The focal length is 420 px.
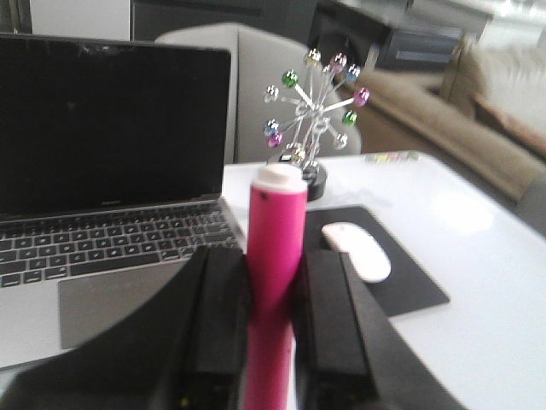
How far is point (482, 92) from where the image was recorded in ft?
5.105

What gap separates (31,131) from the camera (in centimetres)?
47.1

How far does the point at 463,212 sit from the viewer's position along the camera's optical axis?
734mm

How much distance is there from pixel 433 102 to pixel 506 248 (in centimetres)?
85.1

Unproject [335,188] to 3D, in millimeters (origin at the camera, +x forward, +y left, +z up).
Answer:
(717, -107, -4)

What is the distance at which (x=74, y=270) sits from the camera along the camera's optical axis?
0.446 metres

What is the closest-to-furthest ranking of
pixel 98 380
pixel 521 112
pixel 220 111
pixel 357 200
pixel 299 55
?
1. pixel 98 380
2. pixel 220 111
3. pixel 357 200
4. pixel 299 55
5. pixel 521 112

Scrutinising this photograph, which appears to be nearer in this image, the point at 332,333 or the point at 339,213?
the point at 332,333

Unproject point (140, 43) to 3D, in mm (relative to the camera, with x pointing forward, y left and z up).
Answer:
(487, 154, 165)

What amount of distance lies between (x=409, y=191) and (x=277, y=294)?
0.695 metres

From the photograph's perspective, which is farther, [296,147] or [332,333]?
[296,147]

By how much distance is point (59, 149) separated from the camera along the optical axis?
492mm

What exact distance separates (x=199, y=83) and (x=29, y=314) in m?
0.316

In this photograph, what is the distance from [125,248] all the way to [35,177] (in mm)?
134

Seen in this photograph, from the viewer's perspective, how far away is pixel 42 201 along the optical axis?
506mm

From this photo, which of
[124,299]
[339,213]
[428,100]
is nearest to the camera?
[124,299]

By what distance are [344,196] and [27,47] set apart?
1.590 ft

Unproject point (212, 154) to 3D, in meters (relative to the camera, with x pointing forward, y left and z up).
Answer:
(0.583, 0.085, 0.044)

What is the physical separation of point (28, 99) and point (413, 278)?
50.9 centimetres

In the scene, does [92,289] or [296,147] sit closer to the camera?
[92,289]

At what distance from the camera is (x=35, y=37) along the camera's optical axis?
43.9cm

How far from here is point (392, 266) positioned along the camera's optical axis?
567 mm

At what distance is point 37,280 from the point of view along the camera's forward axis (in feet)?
1.399
